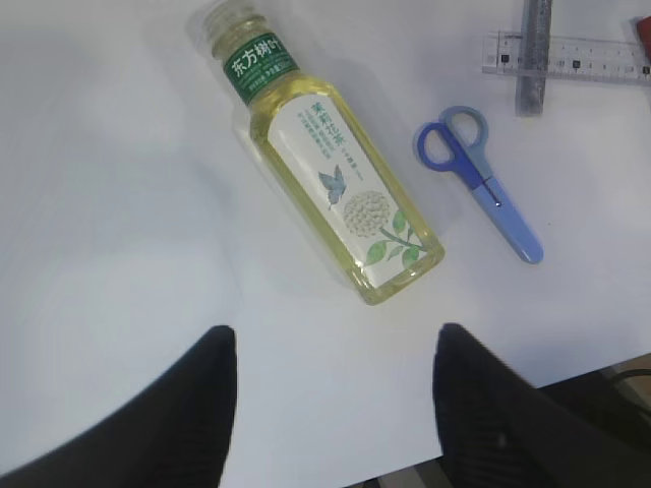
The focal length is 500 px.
[request] How much should the claw move across and up or down to aim at the bottle located at [306, 131] in centimeters?
[reply] left by 1.5 cm, up by 2.2 cm
[request] how far do I still have to push forward to be even with the bottle located at [306, 131]
Give it in centimeters.
[reply] around 18.4 cm
